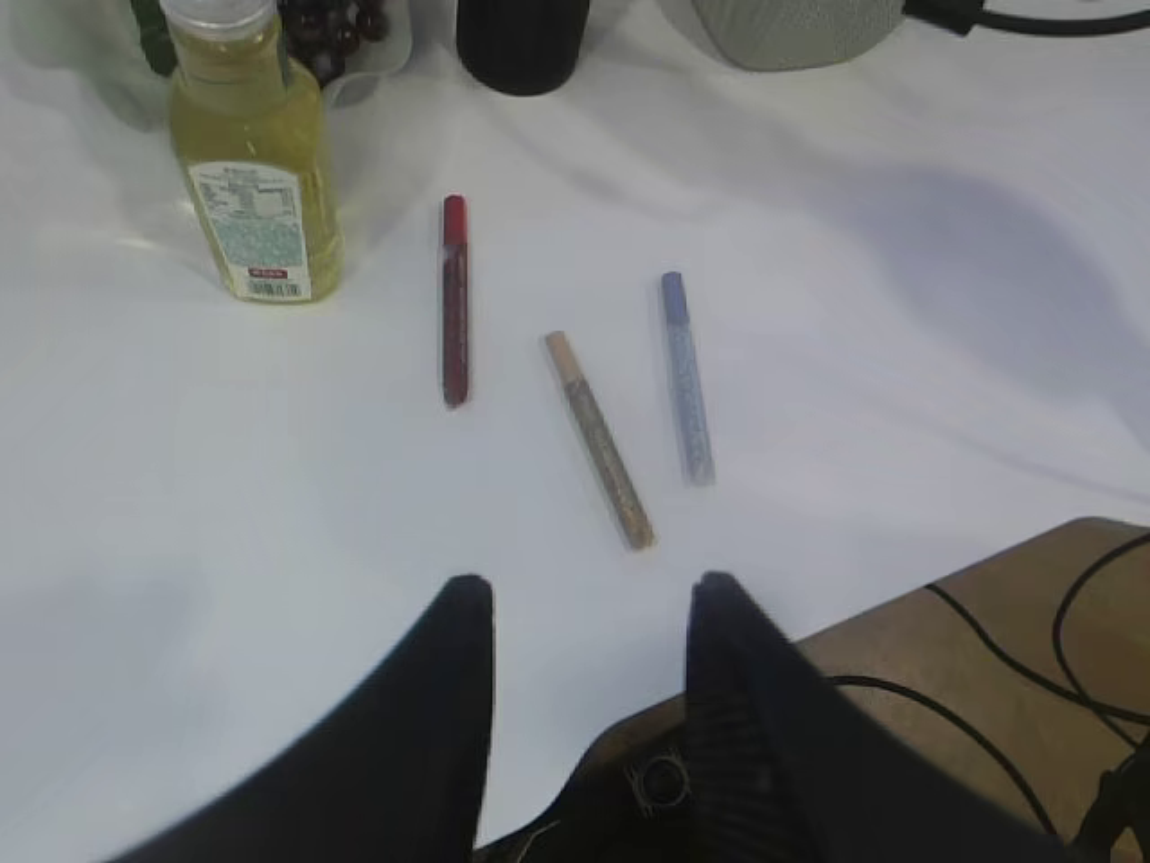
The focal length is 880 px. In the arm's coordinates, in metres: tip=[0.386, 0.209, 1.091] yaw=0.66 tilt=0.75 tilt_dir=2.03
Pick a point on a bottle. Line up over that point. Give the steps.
Bottle: pixel (254, 162)
Going straight down, the gripper lands at: (458, 706)
Gap right in the picture ≈ -0.103 m
Gap up in the picture ≈ 0.209 m
Picture right, in the arm's axes = (cos(yaw), sin(yaw)) = (cos(0.66), sin(0.66)) = (0.790, 0.613)
Picture up, in the arm's axes = (-sin(yaw), cos(yaw)) = (-0.613, 0.790)
Move = gap right × picture right + gap up × picture up = -0.103 × (0.790, 0.613) + 0.209 × (-0.613, 0.790) = (-0.209, 0.102) m
New position = tip + move = (0.386, 0.209) + (-0.209, 0.102) = (0.177, 0.311) m
Length of the move = √((-0.209)² + 0.102²) = 0.233 m
Already lined up (within 0.02 m)? 0.233 ≥ 0.02, so no
